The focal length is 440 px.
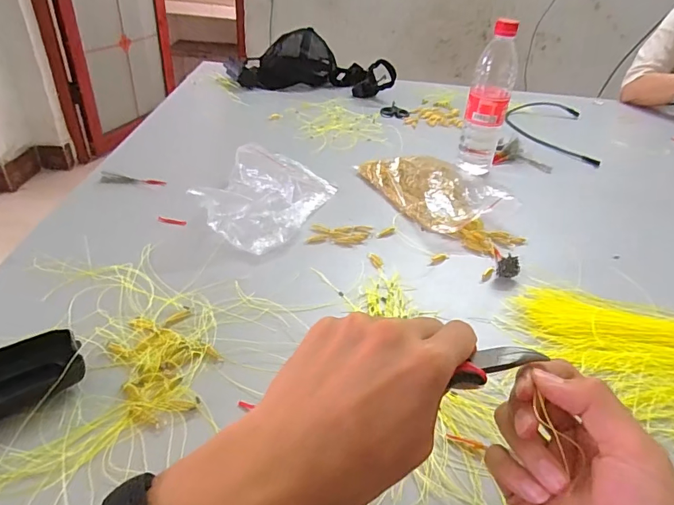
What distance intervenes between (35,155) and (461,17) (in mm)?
2001

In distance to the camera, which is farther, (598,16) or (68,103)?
(68,103)

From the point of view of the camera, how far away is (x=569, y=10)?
1.650 metres

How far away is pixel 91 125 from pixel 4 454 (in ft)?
7.493

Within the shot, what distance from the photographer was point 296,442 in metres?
0.202

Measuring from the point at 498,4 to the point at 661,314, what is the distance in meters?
1.601

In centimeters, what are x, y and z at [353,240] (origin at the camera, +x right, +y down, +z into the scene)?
(2.0, -1.4, 52.9)

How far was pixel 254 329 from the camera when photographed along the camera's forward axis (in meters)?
0.398

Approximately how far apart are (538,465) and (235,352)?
0.244 m

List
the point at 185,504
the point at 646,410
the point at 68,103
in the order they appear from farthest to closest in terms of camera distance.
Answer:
the point at 68,103, the point at 646,410, the point at 185,504

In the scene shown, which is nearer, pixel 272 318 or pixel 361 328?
pixel 361 328

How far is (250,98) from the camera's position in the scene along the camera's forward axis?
36.02 inches

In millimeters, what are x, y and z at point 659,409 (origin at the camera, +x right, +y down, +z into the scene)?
(273, 133, 366)

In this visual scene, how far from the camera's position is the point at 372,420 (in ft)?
0.672

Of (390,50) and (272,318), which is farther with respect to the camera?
(390,50)

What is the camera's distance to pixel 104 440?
0.303m

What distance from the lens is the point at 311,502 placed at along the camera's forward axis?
0.197 meters

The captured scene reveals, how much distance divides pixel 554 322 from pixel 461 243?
0.496 feet

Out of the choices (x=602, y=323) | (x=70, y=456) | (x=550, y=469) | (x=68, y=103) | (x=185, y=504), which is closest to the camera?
(x=185, y=504)

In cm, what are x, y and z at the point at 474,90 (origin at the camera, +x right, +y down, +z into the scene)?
(20.9, -24.6, 66.0)

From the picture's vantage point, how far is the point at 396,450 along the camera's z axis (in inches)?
8.08

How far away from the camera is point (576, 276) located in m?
0.527

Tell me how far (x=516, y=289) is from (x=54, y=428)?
43.8cm
